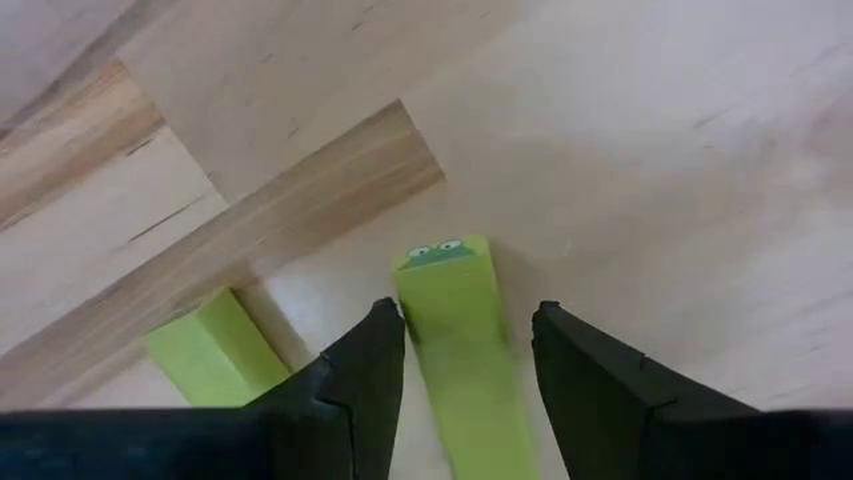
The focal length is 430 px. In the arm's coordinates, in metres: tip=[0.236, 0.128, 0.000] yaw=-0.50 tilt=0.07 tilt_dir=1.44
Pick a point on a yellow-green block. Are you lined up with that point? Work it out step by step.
Yellow-green block: pixel (459, 348)
Going straight down, the gripper lands at: (470, 319)
Offset right in the picture ≈ -0.003 m
Offset up in the picture ≈ -0.007 m
Picture right, in the arm's axes = (cos(yaw), sin(yaw)) = (cos(-0.50), sin(-0.50)) = (0.878, -0.479)
Picture up, in the arm's axes = (-sin(yaw), cos(yaw)) = (0.479, 0.878)
Move = offset right × picture right + offset up × picture up = -0.003 × (0.878, -0.479) + (-0.007) × (0.479, 0.878) = (-0.006, -0.005) m
New position = tip + move = (0.236, 0.128) + (-0.006, -0.005) = (0.230, 0.123) m
Length of the move = √((-0.006)² + (-0.005)²) = 0.008 m
Lined up (within 0.02 m)? 0.008 < 0.02, so yes
